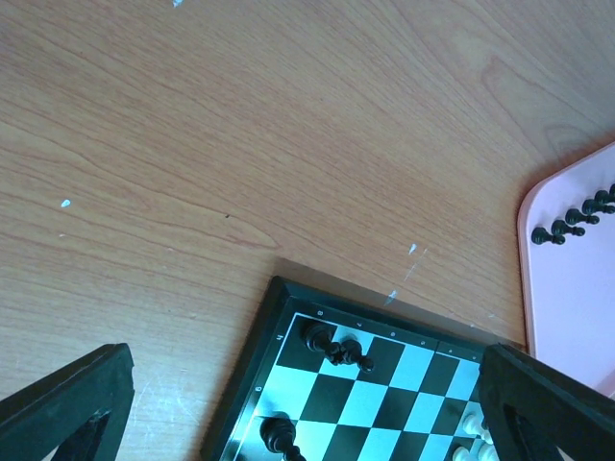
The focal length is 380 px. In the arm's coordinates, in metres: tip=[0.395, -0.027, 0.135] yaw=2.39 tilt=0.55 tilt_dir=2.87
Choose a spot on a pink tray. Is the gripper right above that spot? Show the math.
Pink tray: pixel (569, 278)
Going straight down, the gripper lands at: (197, 259)
Error right in the picture ≈ 0.362 m
Error up in the picture ≈ -0.064 m
Picture right, in the arm's axes = (cos(yaw), sin(yaw)) = (cos(2.39), sin(2.39)) = (-0.731, 0.683)
Picture up, in the arm's axes = (-sin(yaw), cos(yaw)) = (-0.683, -0.731)
Move = error right * picture right + error up * picture up = 0.362 * (-0.731, 0.683) + (-0.064) * (-0.683, -0.731) = (-0.221, 0.294) m
New position = tip + move = (0.395, -0.027) + (-0.221, 0.294) = (0.174, 0.267) m
Distance to move = sqrt((-0.221)^2 + 0.294^2) = 0.368 m
Lined up (within 0.02 m)? 0.368 >= 0.02, so no
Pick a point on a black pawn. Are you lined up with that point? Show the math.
Black pawn: pixel (560, 228)
Going straight down, the gripper lands at: (197, 259)
Error right in the picture ≈ 0.318 m
Error up in the picture ≈ -0.008 m (measured parallel to the ground, though from here the point appears above the landing spot)
Picture right, in the arm's axes = (cos(yaw), sin(yaw)) = (cos(2.39), sin(2.39)) = (-0.731, 0.683)
Picture up, in the arm's axes = (-sin(yaw), cos(yaw)) = (-0.683, -0.731)
Move = error right * picture right + error up * picture up = 0.318 * (-0.731, 0.683) + (-0.008) * (-0.683, -0.731) = (-0.227, 0.223) m
New position = tip + move = (0.395, -0.027) + (-0.227, 0.223) = (0.168, 0.196) m
Distance to move = sqrt((-0.227)^2 + 0.223^2) = 0.318 m
Lined up (within 0.02 m)? 0.318 >= 0.02, so no
